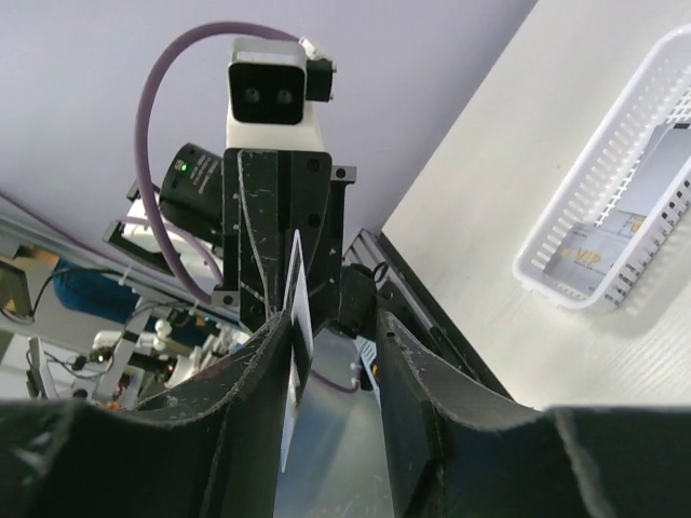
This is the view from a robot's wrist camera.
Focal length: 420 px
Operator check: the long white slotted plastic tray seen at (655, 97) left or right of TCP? right
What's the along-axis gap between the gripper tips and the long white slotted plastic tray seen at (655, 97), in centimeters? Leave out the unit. 29.6
